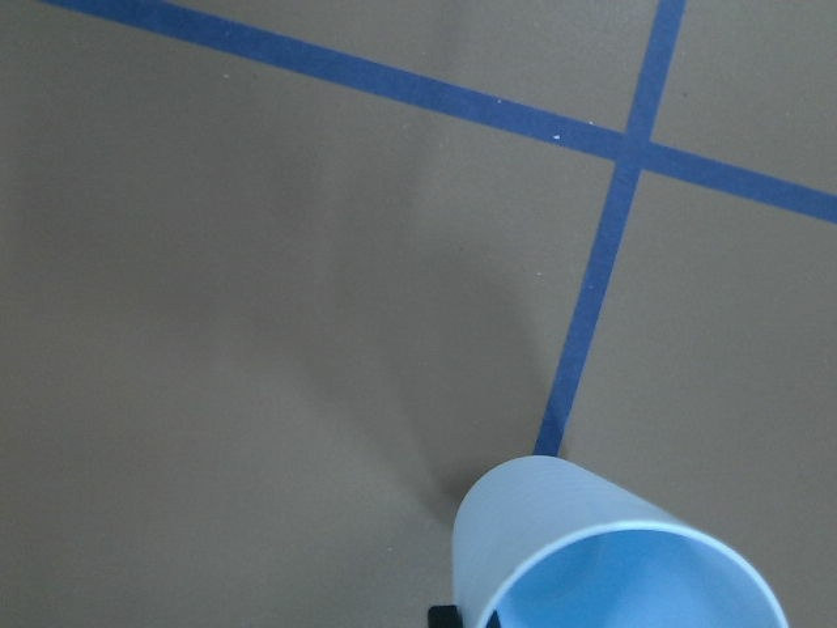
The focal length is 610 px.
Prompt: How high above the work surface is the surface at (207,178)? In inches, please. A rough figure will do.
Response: 0 inches

